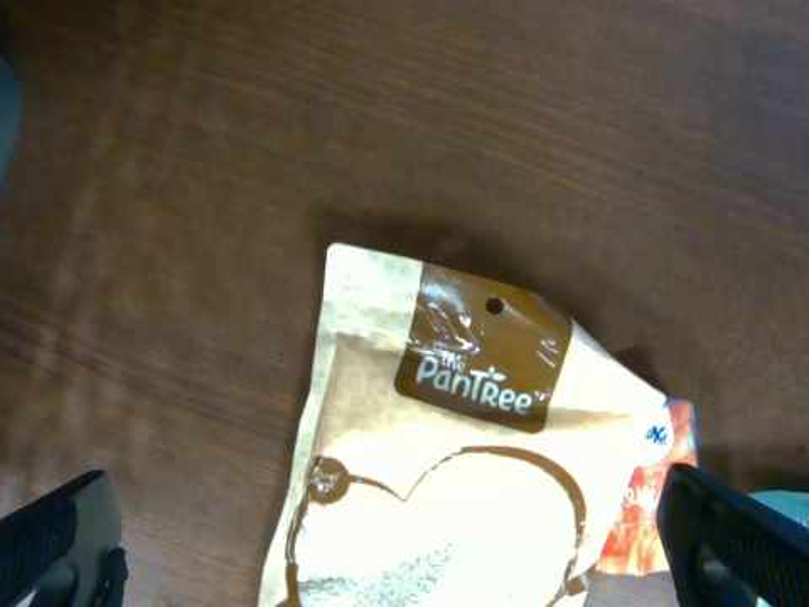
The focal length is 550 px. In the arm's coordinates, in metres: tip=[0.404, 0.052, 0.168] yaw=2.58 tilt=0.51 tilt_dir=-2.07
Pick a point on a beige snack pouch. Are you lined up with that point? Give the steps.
Beige snack pouch: at (476, 418)
Spot straight below the gripper: (402, 396)
Error right in the image ≈ 0.033 m
Error up in the image ≈ -0.009 m
Image right, in the arm's axes = (cos(yaw), sin(yaw)) = (cos(2.58), sin(2.58)) = (-0.846, 0.533)
Image up, in the arm's axes = (-sin(yaw), cos(yaw)) = (-0.533, -0.846)
Move = error right × image right + error up × image up = 0.033 × (-0.846, 0.533) + (-0.009) × (-0.533, -0.846) = (-0.023, 0.025) m
Target = tip + move = (0.404, 0.052) + (-0.023, 0.025) = (0.381, 0.077) m
Length of the move = √((-0.023)² + 0.025²) = 0.034 m
Lined up (within 0.02 m)? 0.034 ≥ 0.02, so no
